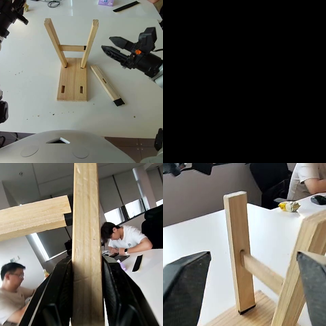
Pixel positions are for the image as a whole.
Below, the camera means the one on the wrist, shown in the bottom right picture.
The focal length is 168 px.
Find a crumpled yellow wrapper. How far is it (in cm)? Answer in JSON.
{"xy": [290, 206], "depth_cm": 82.3}
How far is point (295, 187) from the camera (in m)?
1.31
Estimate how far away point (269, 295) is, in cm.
39.2
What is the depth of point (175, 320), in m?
0.07
